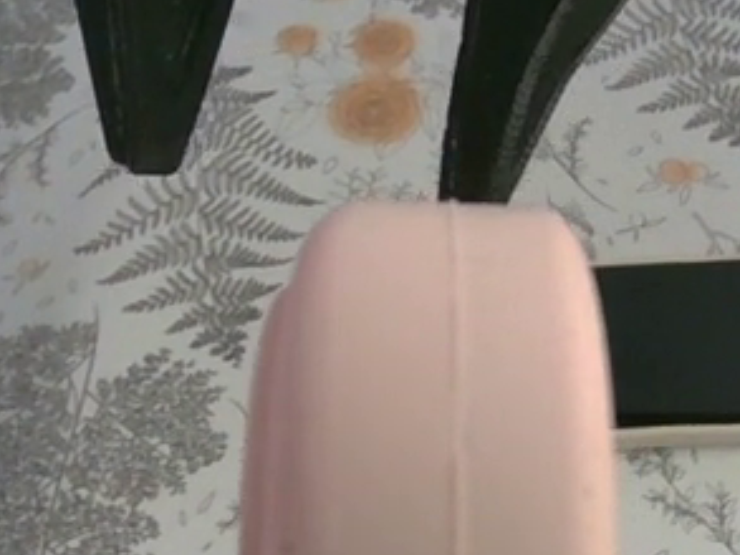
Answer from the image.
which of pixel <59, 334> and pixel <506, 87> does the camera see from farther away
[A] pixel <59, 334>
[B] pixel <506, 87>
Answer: A
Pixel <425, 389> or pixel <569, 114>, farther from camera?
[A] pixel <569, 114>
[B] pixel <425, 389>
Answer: A
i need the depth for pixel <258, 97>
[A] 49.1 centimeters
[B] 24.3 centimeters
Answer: A
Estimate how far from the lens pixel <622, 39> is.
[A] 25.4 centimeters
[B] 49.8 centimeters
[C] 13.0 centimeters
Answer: B
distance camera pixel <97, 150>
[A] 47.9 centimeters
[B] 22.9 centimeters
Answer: A
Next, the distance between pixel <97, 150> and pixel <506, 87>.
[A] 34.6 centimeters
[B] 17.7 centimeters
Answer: A
